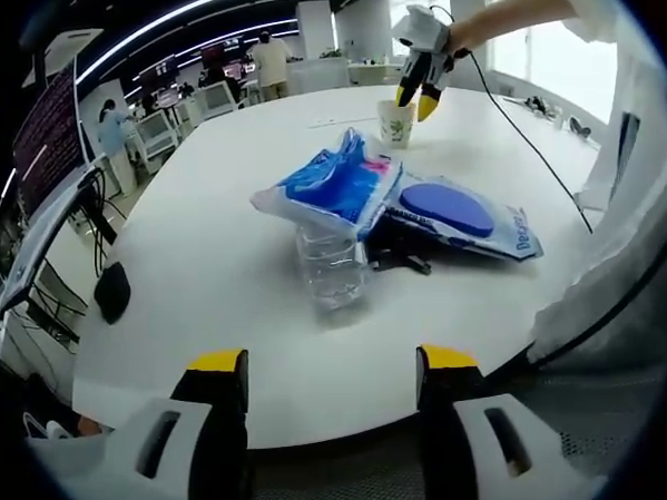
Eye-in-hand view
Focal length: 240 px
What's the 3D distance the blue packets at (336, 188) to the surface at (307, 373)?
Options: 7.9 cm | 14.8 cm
14.8 cm

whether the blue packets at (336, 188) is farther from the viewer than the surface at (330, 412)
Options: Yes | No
Yes

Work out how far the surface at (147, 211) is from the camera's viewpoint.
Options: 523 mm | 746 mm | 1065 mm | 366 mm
366 mm

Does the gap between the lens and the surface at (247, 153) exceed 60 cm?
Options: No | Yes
No

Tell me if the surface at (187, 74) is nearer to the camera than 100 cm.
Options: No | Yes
No

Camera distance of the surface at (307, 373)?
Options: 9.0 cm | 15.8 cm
15.8 cm

